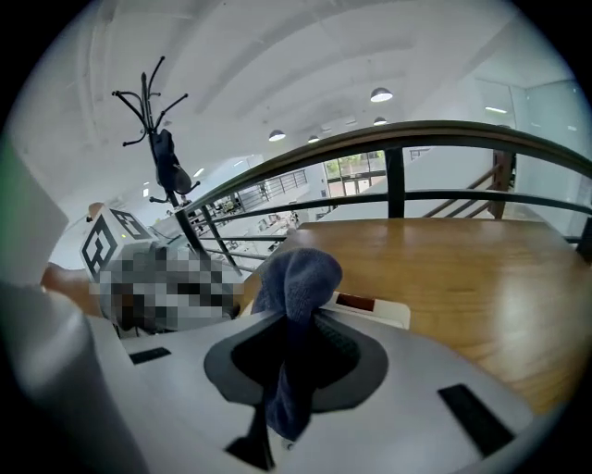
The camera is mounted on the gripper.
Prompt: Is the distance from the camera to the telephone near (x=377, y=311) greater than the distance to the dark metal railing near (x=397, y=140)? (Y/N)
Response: N

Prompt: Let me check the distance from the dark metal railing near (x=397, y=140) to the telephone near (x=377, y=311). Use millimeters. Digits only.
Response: 481

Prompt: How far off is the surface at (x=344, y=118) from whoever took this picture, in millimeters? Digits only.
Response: 4503

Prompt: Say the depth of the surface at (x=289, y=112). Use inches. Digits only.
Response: 160.5

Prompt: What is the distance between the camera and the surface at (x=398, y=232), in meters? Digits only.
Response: 0.321

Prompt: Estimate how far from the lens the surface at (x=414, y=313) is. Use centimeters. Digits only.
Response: 15.0

